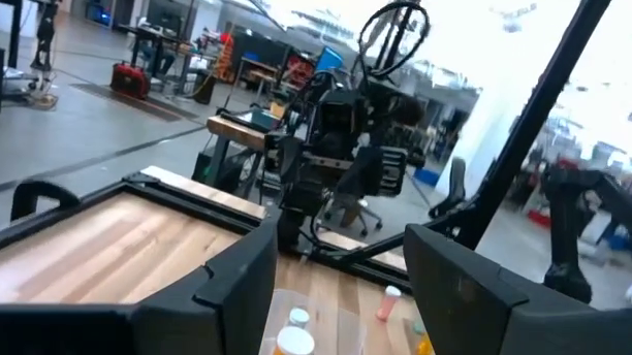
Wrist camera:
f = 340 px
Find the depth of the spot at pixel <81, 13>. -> Roughly 18.0ft.
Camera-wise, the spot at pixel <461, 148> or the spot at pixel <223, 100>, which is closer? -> The spot at pixel <461, 148>.
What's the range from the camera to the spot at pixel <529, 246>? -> Roughly 15.0ft.
